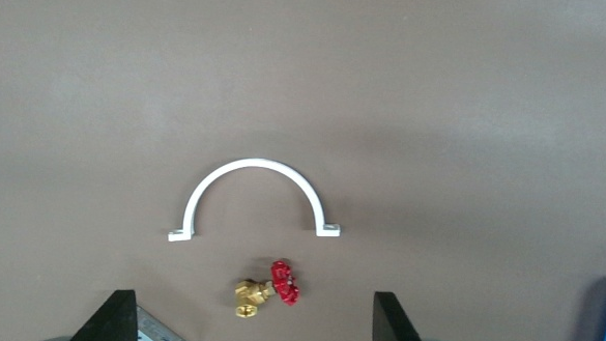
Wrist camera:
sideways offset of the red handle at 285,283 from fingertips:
1.6 centimeters to the right
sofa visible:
no
